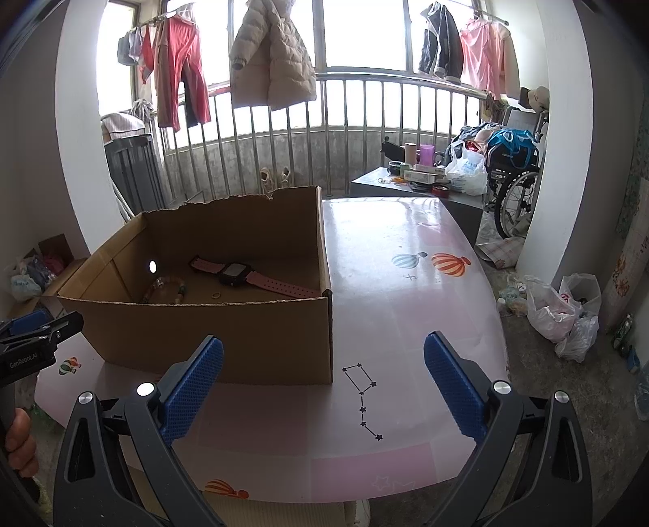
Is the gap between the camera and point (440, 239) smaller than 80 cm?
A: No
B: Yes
B
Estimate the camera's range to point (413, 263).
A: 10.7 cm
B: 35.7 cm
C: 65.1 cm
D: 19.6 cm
B
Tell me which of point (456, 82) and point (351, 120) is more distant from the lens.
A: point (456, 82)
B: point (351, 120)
B
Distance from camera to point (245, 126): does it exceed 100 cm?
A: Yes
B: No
A
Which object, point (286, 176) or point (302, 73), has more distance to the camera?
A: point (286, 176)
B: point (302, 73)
A
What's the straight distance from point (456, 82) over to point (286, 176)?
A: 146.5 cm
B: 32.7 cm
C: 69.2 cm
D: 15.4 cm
A
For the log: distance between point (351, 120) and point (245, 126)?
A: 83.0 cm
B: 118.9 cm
A
